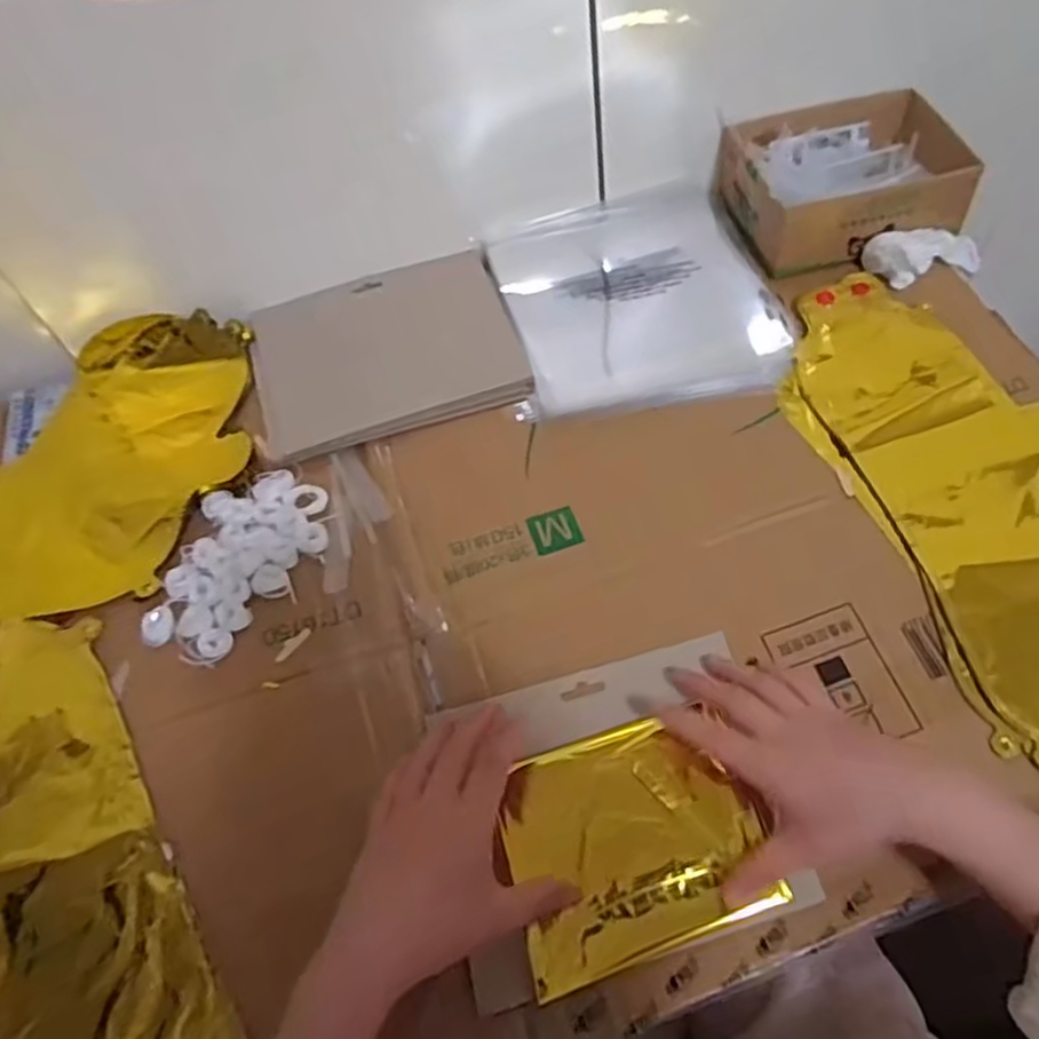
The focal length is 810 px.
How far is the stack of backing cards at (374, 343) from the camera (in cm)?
64.5
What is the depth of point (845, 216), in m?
0.67
